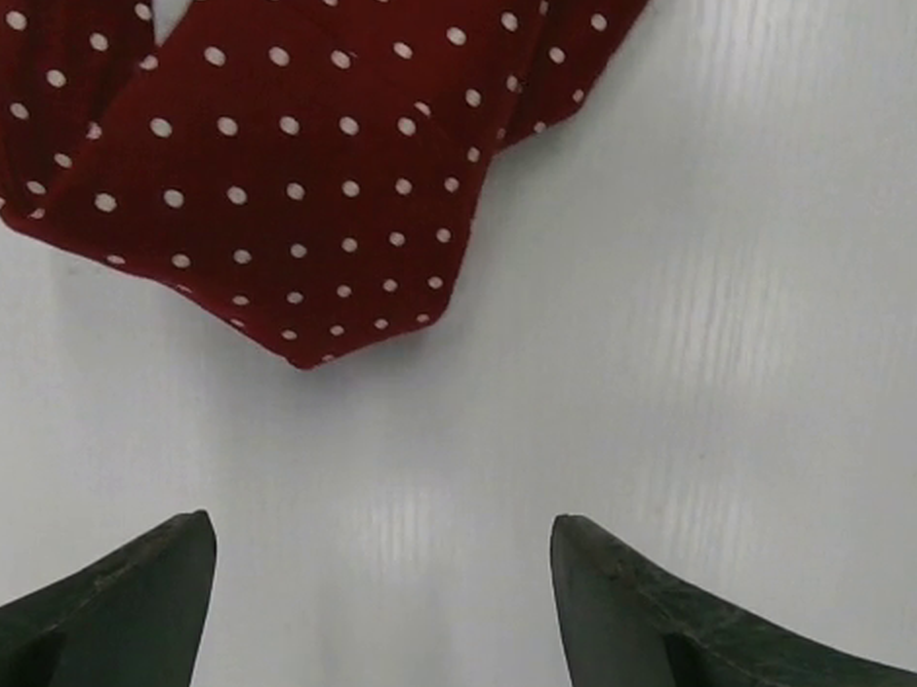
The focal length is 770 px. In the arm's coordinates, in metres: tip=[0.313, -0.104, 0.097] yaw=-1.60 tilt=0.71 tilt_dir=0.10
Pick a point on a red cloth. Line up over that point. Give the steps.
Red cloth: at (279, 162)
Where the gripper would land: (421, 448)
Offset right in the image ≈ -0.024 m
Offset up in the image ≈ 0.072 m
Image right, in the arm's axes = (cos(yaw), sin(yaw)) = (cos(-1.60), sin(-1.60)) = (-0.029, -1.000)
Image up, in the arm's axes = (-sin(yaw), cos(yaw)) = (1.000, -0.029)
Move = offset right × image right + offset up × image up = -0.024 × (-0.029, -1.000) + 0.072 × (1.000, -0.029) = (0.073, 0.022) m
Target = tip + move = (0.313, -0.104) + (0.073, 0.022) = (0.386, -0.082) m
Distance to move = √(0.073² + 0.022²) = 0.076 m
Lined up already (within 0.02 m)? 0.076 ≥ 0.02, so no
